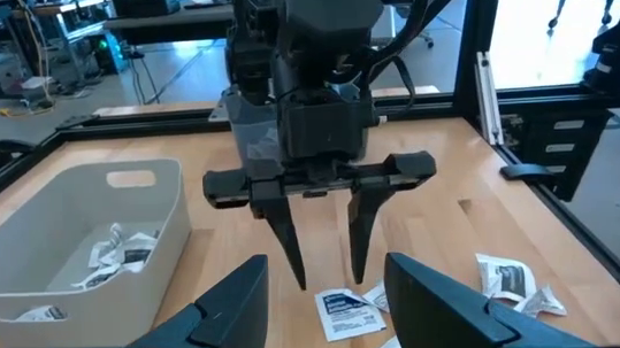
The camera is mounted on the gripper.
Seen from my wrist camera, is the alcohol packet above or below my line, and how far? Roughly 13.9 centimetres down.
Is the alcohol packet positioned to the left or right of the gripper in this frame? Looks like right.
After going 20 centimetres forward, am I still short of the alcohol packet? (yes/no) no
